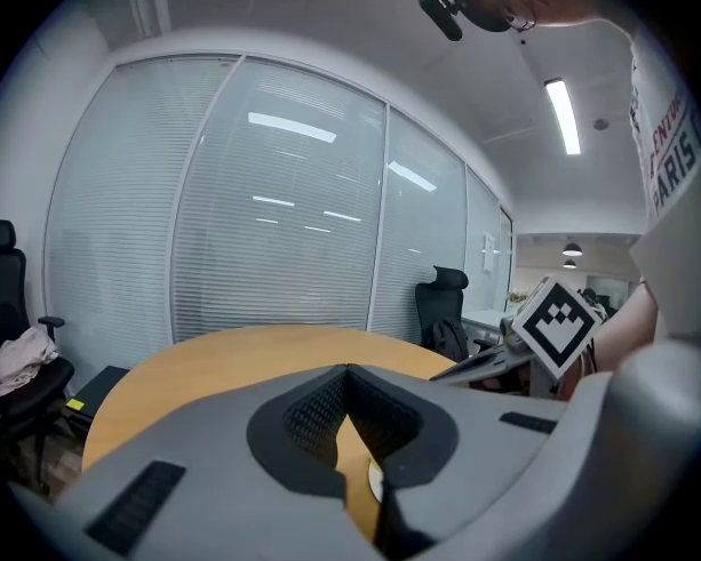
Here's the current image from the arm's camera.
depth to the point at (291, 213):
0.800 m
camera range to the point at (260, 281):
0.768 m
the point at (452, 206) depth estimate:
1.377 m
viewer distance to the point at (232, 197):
0.664 m
